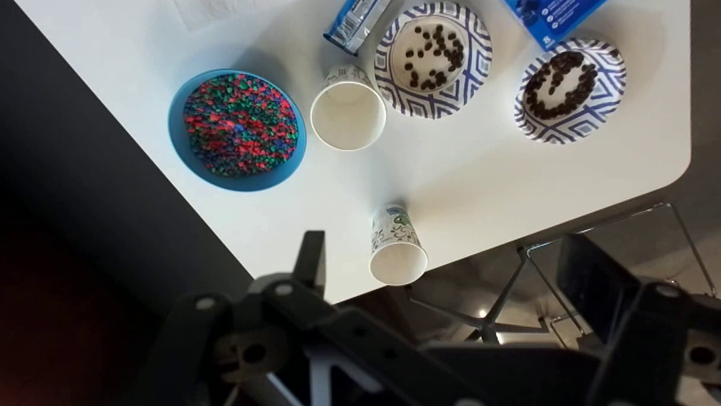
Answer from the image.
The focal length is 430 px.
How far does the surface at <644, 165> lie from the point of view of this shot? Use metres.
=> ~0.698 m
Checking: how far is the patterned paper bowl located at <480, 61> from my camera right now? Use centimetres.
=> ~55.9 cm
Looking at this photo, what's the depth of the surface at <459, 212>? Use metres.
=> ~0.738 m
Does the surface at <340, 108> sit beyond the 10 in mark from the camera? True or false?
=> true
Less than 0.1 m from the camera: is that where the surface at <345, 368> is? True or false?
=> true
